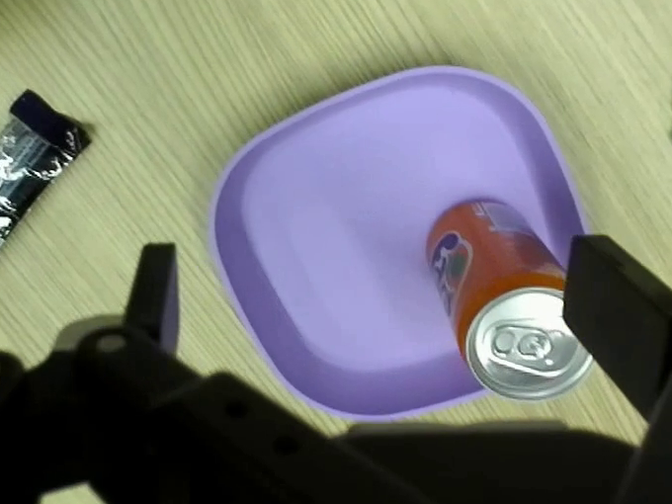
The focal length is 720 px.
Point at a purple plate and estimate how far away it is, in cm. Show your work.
Position in the image: (337, 188)
Edges: (339, 95), (469, 398)
Size in pixels = sqrt((469 - 339)^2 + (398 - 95)^2) = 330 px
Actual size: about 18.2 cm
Distance from the camera = focal length * actual size / size in pixels = 720 * 18.2 / 330 = 39.7 cm
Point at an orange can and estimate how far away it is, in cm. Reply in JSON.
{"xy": [495, 267], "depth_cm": 31.1}
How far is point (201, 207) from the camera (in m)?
0.412
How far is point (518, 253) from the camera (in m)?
0.318
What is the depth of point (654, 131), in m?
0.370
